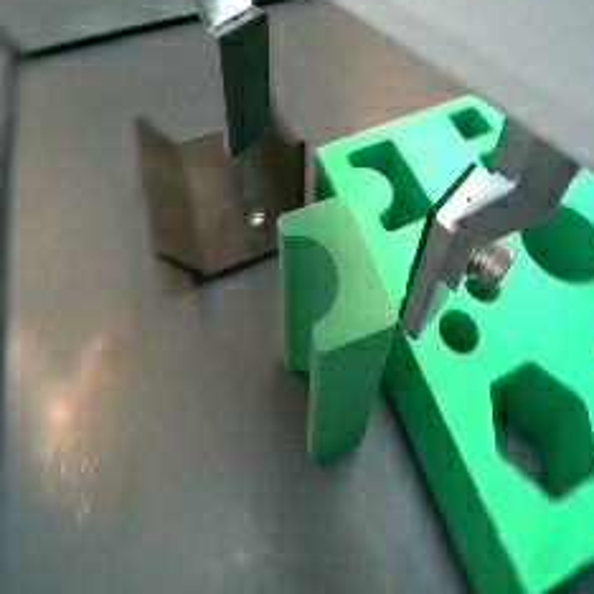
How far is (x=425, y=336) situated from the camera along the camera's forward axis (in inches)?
8.51

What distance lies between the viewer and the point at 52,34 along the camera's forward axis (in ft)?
1.393

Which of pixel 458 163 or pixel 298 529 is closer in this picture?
pixel 298 529

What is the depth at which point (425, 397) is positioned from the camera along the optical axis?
21.0cm

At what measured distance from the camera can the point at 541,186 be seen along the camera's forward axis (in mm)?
88

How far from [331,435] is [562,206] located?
19.3 cm

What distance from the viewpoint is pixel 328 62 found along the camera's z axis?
421mm

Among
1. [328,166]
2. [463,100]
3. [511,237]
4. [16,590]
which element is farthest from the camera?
[463,100]

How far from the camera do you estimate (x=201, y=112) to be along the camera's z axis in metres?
0.383

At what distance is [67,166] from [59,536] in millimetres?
240

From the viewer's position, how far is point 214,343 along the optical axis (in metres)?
0.272

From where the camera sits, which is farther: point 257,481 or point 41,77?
point 41,77

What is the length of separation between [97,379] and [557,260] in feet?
1.056

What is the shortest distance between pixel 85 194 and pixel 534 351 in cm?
34.2

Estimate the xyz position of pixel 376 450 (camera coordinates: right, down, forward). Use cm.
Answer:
(4.8, 6.9, 24.0)

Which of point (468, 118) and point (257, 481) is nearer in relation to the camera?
point (257, 481)

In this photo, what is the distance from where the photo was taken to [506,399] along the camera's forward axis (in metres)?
0.231

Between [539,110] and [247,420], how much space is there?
213 millimetres

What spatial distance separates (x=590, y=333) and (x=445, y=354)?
0.083 m

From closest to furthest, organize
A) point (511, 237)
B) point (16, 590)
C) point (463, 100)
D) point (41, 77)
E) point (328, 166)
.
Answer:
point (16, 590)
point (511, 237)
point (328, 166)
point (463, 100)
point (41, 77)

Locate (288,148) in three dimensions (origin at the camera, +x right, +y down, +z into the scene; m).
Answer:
(-0.006, -0.075, 0.268)

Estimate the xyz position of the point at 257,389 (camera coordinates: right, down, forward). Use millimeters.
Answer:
(-25, 45, 257)

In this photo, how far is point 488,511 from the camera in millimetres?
177
